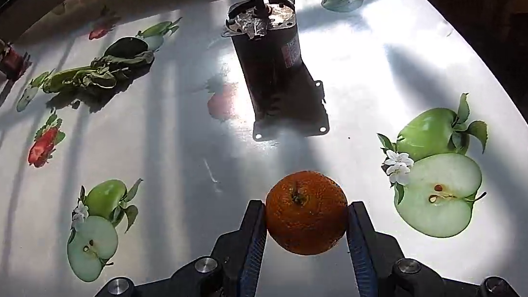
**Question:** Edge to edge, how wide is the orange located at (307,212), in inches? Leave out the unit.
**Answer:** 1.3

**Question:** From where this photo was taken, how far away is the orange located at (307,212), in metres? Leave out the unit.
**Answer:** 0.106

